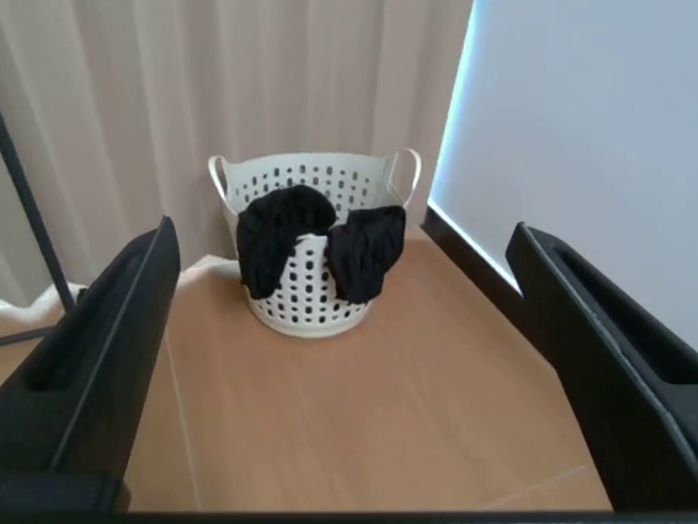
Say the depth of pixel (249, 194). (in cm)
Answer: It's 114.5 centimeters away.
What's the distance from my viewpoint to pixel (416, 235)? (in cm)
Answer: Approximately 147.8 centimeters.
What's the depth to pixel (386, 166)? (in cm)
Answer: Pixel (386, 166) sits about 115.3 centimeters away.
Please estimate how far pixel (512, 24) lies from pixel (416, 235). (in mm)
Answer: My estimate is 627 millimeters.
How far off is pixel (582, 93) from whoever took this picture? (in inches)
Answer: The camera is 36.8 inches from pixel (582, 93).
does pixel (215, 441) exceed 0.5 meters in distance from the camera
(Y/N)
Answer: Y
